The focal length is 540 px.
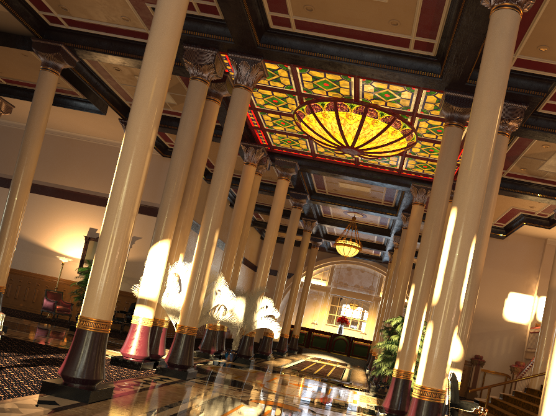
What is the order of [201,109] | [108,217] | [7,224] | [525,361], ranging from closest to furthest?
[108,217] → [201,109] → [7,224] → [525,361]

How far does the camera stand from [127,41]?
11.8 meters

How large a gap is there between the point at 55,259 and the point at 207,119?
10621mm

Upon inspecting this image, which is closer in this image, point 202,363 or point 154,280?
point 154,280

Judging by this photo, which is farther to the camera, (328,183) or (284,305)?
(284,305)

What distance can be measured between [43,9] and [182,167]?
4.17 m

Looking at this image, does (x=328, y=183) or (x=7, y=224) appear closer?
(x=7, y=224)

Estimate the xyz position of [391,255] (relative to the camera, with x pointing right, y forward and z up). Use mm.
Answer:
(5580, 26239, -2273)

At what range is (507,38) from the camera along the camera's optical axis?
20.8 feet

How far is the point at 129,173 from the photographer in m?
6.63

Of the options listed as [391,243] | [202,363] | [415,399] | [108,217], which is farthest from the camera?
[391,243]

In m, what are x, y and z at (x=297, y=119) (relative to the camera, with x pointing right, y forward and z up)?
(0.46, 13.15, 2.02)

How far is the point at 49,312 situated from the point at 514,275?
623 inches

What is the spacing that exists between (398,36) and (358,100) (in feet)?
8.66

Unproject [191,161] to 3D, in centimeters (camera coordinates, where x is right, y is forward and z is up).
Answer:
(-170, 1118, 87)

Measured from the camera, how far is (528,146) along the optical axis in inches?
464

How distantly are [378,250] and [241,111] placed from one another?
17.7m

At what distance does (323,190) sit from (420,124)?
295 inches

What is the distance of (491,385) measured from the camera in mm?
11221

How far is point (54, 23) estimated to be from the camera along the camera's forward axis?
12.0 m

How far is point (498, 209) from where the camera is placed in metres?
16.7

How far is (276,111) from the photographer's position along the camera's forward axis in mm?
13439

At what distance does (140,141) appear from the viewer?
6720 millimetres
